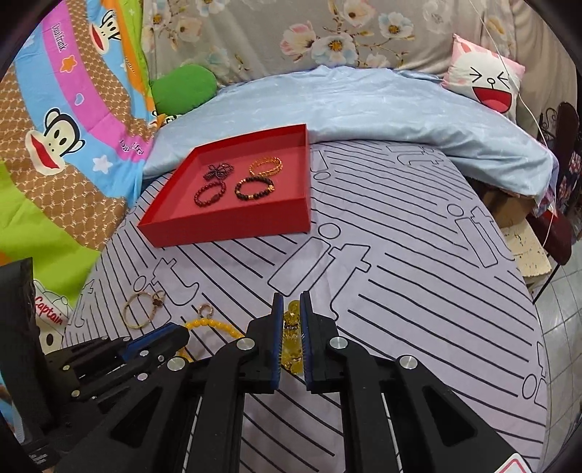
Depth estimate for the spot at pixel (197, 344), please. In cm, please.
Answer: 19.2cm.
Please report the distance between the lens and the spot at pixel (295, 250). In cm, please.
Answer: 24.4cm.
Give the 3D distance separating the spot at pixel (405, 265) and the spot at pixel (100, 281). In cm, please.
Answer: 44.8cm.
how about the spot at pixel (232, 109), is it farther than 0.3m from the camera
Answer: Yes.
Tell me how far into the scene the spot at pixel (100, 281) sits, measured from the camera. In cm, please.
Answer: 27.6cm.
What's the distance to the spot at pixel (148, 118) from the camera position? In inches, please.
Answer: 24.4in.
